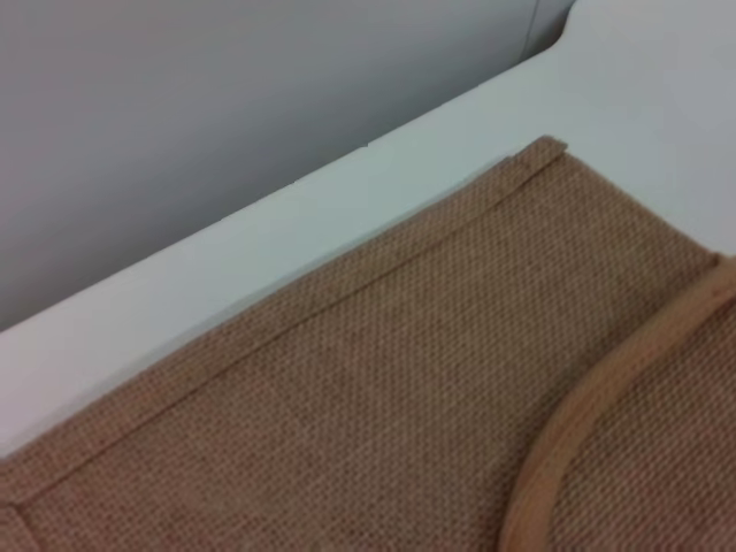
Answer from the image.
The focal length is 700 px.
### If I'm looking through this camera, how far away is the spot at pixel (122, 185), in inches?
11 inches from the camera.

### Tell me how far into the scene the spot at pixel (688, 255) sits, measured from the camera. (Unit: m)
About 0.28 meters from the camera.

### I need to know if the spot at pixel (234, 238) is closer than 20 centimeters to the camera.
no

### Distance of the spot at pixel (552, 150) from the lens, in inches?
Depth: 12 inches.

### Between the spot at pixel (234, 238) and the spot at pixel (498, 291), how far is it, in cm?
They're about 11 centimeters apart.

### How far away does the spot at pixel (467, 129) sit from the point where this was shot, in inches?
Looks like 13 inches.

